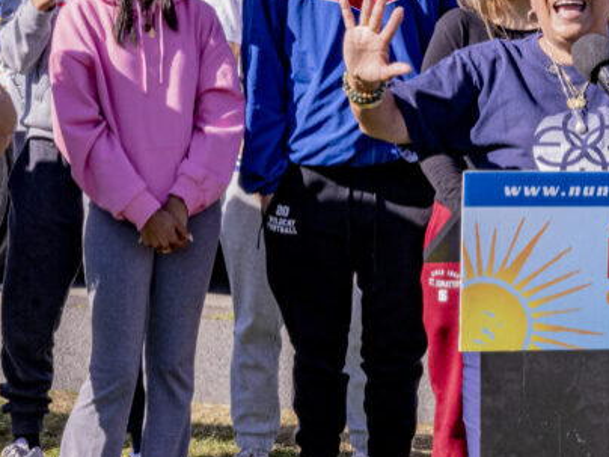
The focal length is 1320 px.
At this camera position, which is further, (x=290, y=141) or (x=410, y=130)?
(x=290, y=141)

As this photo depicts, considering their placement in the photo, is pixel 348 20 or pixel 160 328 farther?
pixel 160 328

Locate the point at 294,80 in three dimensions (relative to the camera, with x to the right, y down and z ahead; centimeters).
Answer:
(-3, -51, 457)

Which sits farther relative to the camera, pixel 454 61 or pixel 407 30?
pixel 407 30

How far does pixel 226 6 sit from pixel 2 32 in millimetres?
1258

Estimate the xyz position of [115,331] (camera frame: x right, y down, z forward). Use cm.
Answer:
(-58, 32, 413)

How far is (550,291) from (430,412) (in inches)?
133

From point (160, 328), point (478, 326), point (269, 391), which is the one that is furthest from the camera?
point (269, 391)

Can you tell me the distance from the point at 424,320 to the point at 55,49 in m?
1.43

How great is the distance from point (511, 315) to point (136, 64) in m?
1.88

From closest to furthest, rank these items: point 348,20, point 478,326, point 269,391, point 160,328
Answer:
1. point 478,326
2. point 348,20
3. point 160,328
4. point 269,391

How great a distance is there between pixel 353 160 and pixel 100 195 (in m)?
0.87

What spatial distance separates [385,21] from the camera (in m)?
4.52

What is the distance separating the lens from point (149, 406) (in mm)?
4337

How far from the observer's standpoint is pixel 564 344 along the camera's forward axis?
2.77 metres

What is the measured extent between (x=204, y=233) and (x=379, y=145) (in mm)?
665

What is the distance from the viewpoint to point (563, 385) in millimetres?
2827

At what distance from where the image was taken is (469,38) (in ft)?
14.1

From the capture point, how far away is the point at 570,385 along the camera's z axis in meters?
2.83

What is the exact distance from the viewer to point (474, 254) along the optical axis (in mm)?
2712

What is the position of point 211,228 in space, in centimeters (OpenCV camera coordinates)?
(-30, 0, 431)

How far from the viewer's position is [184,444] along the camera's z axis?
442 cm

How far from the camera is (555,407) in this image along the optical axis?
112 inches
